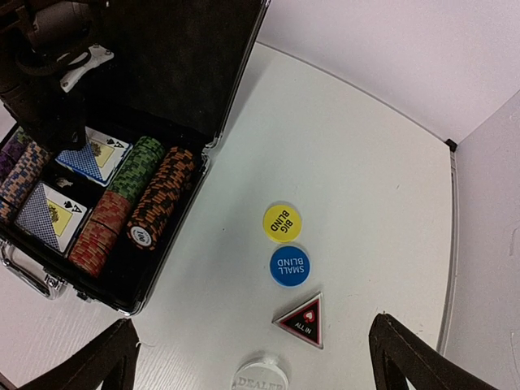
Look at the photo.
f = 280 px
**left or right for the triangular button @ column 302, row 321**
right

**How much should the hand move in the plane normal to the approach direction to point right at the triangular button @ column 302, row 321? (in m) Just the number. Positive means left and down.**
[-0.059, 0.176]

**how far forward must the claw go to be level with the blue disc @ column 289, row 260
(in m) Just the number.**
0.201

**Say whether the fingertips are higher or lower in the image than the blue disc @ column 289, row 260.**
lower

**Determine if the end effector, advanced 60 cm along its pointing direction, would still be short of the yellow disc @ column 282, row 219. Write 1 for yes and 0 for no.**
0

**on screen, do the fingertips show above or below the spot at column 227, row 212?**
below

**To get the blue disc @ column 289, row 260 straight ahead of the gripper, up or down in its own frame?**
down

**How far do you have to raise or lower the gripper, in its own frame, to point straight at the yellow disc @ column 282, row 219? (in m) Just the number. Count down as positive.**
0.097

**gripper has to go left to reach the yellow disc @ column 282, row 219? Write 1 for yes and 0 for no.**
0

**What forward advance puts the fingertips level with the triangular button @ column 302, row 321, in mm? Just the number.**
142

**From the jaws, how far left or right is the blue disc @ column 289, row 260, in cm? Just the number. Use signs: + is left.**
-4.6

